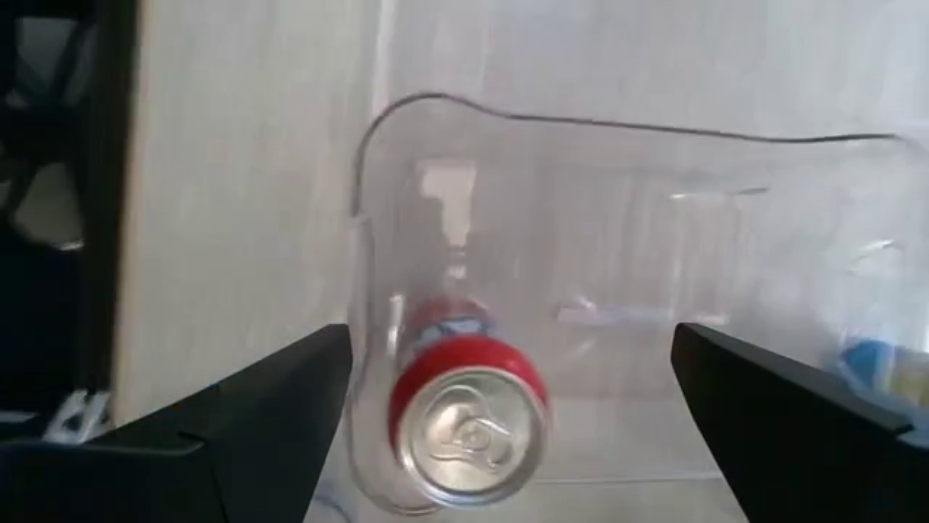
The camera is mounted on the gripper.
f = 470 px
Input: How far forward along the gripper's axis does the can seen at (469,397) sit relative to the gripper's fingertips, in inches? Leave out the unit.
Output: 2.5
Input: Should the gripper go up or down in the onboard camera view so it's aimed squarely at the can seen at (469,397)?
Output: down
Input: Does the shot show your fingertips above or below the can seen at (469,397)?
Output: above
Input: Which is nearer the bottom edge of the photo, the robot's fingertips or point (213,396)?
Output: point (213,396)
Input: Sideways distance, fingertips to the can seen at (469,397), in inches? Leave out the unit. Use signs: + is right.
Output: -0.5
